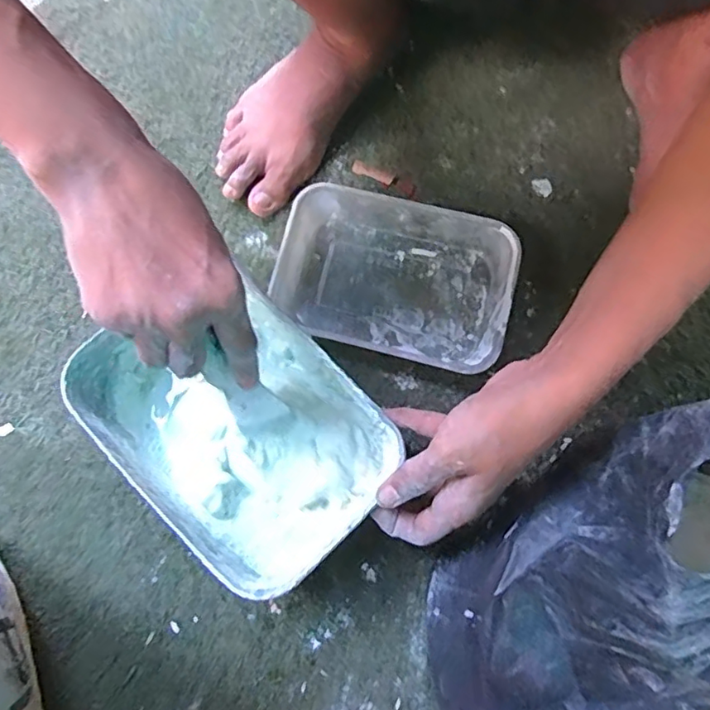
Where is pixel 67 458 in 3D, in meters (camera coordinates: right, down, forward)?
(-0.213, 0.076, 0.427)

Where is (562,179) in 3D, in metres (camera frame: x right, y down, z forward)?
(0.175, -0.149, 0.488)

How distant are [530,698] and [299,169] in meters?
0.395

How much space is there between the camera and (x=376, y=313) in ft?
1.492

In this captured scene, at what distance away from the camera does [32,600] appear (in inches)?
15.77

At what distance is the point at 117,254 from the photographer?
250 millimetres

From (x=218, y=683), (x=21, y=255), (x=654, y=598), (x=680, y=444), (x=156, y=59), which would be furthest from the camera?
(x=156, y=59)

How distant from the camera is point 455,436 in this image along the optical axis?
0.983 feet

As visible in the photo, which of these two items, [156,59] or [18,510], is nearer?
[18,510]

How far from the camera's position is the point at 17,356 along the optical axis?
0.445 m

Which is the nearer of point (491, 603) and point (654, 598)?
point (654, 598)

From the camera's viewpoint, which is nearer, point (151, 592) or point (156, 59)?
point (151, 592)

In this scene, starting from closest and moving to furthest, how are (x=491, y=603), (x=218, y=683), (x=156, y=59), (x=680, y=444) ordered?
(x=680, y=444)
(x=491, y=603)
(x=218, y=683)
(x=156, y=59)

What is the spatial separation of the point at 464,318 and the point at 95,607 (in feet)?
1.113

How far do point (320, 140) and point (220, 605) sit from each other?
36.2 centimetres

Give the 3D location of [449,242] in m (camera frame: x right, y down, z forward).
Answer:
(0.076, -0.090, 0.462)

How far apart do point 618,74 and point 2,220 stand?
0.532m

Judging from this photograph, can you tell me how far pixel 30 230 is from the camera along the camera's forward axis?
0.469m

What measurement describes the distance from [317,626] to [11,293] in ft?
1.134

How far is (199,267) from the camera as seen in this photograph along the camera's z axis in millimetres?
260

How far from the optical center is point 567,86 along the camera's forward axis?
0.498 m

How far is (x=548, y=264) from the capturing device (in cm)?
46.7

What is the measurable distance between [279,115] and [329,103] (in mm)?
42
